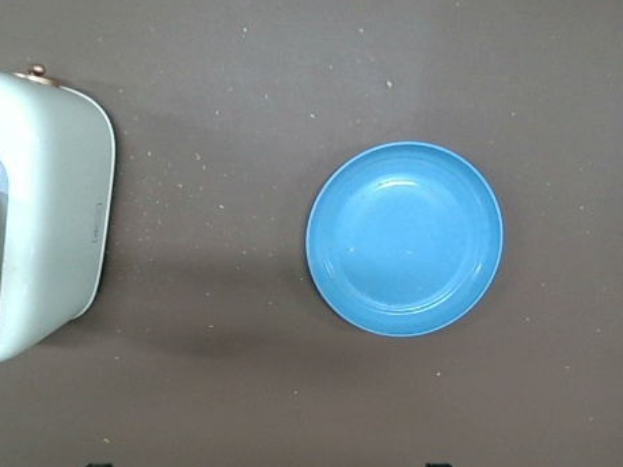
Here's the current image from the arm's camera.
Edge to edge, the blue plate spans 197 mm.
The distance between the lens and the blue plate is 543 mm.
